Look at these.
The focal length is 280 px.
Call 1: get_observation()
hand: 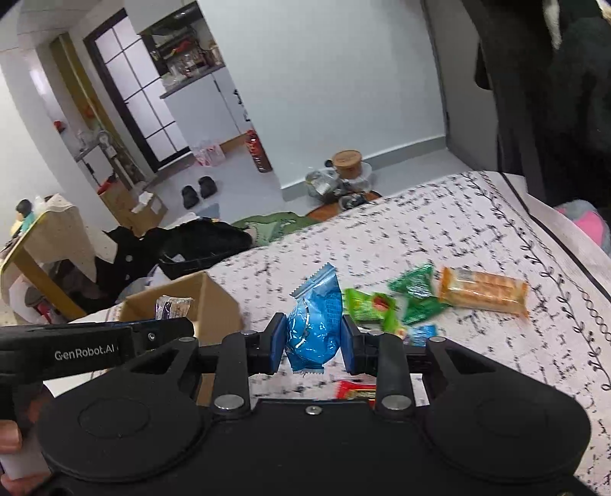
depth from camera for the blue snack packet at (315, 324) 131 mm
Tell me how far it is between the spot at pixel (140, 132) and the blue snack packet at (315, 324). 3333 mm
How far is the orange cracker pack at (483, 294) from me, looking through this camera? 242 mm
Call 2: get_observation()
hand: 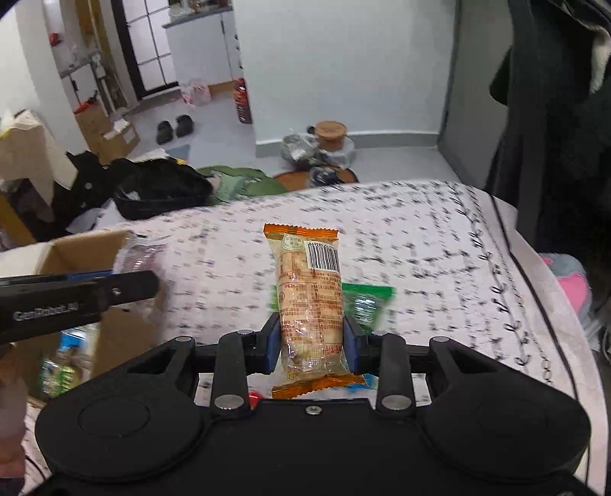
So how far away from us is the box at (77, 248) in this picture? 264 mm
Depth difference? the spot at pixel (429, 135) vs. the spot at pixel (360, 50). 297 mm
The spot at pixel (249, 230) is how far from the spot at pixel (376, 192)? 177 mm
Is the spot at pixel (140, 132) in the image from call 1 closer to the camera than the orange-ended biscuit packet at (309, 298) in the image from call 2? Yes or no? no
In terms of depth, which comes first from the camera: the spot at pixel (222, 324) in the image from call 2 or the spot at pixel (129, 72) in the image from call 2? the spot at pixel (222, 324) in the image from call 2
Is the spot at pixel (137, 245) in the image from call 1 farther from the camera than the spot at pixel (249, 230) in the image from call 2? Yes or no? yes
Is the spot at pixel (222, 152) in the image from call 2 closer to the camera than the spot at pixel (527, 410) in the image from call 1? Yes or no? no
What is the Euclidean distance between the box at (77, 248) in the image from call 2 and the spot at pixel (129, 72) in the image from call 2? 3070 mm
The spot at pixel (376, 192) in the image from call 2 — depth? 378 mm
